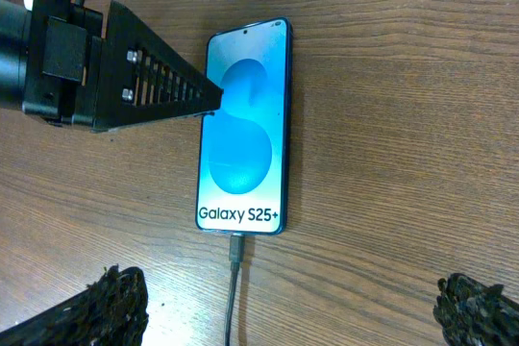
Is the phone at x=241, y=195 at a distance of less than 0.1 m from the tips of the gripper fingers? Reply YES or NO.
NO
